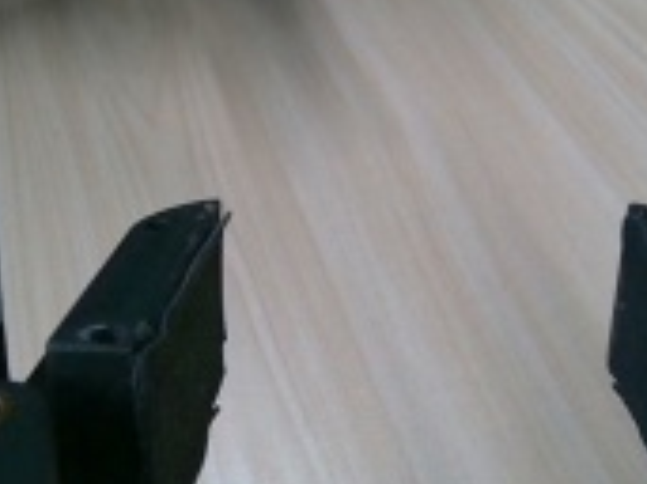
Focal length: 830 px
Is the spot at pixel <228, 421> more distant from the camera than 12 centimeters? yes
Does the camera see the spot at pixel <425, 172> from a shorter distance than the spot at pixel <554, 285>? no
Identify whichever of the spot at pixel <561, 304> and the spot at pixel <255, 236> lies farther from the camera. spot at pixel <255, 236>
What depth does the camera see the spot at pixel <145, 134> at? Use cm. Just the number. 30.3
Guess how far the spot at pixel <489, 1> is from the lens. Use cm. Just the number. 27.9
need distance the spot at pixel <489, 1> to the spot at pixel <145, 134>
Use cm. Just the number. 13.2
